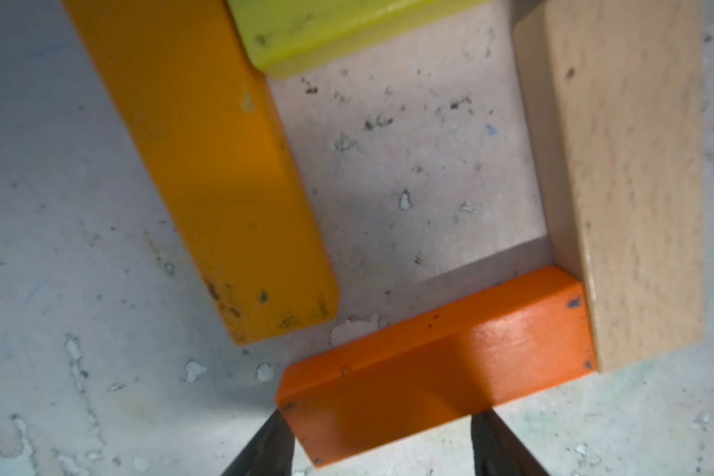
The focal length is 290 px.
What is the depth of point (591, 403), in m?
0.102
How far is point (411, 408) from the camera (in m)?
0.082
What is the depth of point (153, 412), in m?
0.097
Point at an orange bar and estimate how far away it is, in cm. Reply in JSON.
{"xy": [448, 361], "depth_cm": 7.8}
